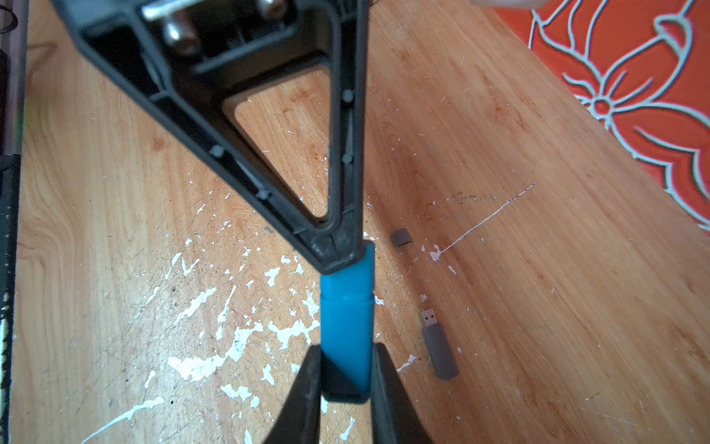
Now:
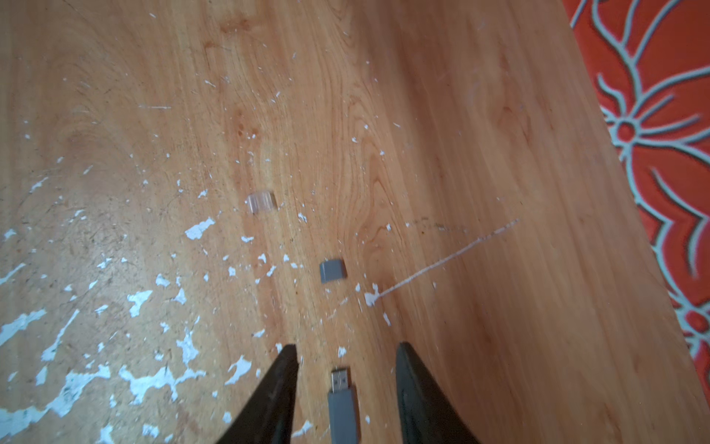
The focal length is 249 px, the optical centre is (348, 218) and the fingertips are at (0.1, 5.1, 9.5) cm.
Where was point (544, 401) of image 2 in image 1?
[611, 324]
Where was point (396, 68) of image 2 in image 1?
[410, 99]
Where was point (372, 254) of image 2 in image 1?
[427, 223]
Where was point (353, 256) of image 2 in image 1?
[413, 226]
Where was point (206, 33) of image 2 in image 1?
[283, 104]
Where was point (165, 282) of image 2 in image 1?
[287, 261]
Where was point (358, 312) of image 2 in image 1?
[428, 266]
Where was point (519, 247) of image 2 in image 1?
[542, 203]
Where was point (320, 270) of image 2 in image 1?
[391, 239]
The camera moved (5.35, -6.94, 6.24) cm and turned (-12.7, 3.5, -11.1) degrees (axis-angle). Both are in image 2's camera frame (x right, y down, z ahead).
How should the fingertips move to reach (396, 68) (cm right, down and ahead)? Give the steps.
Match in image 1: (410, 99)
Lens distortion: small, but non-square pixels can throw off triangulation
Estimated depth ≈ 25.7 cm
Right of the camera ≈ 5.0 cm
Down from the camera ≈ -14.4 cm
From the fingertips = (right, down, depth) - fingertips = (5.0, -14.4, 25.7) - (0.1, 5.1, 9.5) = (4.9, -19.5, 16.2) cm
Between the fingers? no
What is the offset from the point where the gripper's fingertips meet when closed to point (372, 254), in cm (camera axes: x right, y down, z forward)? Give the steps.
Match in image 1: (427, 223)
Lens distortion: small
With the camera's turn undone = (427, 223) rotated by (12.7, -3.5, 11.1) degrees = (414, 182)
Shift in y = 182 - 254 = -72 px
Pixels from centre = 182 - 218 = -36 px
Depth = (focal length × move down - pixels from centre × move ahead) / shift = (249 × (-6.94) - (-36) × 6.24) / (-72) = (-1728.06 - (-224.64)) / (-72) = -1503.42 / (-72) = 20.9 cm
Right of the camera ≈ 2.0 cm
Down from the camera ≈ 2.8 cm
From the fingertips = (right, down, depth) - fingertips = (2.0, 2.8, 20.9) - (0.1, 5.1, 9.5) = (1.9, -2.3, 11.4) cm
Between the fingers? no
